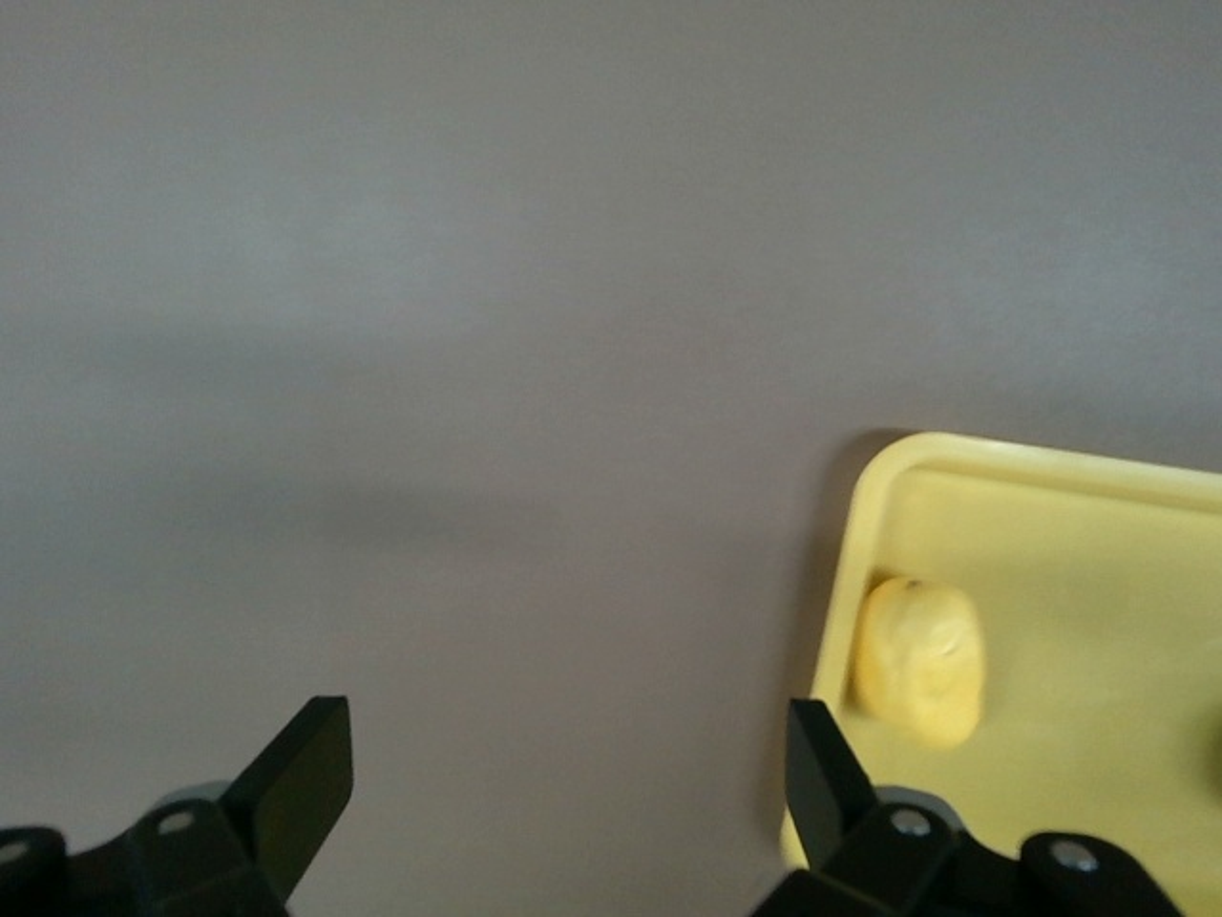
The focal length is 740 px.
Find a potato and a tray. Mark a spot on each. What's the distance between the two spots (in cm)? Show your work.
Potato: at (919, 658), depth: about 37.2 cm
Tray: at (1083, 554), depth: about 38.6 cm
Offset across the image: about 10.5 cm
Depth offset = 38.6 - 37.2 = 1.4 cm
Distance = sqrt(offset across the image^2 + depth offset^2) = sqrt(10.5^2 + 1.4^2) = 10.6 cm
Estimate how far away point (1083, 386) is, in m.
0.37
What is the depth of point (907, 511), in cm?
39.3
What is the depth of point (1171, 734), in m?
0.40
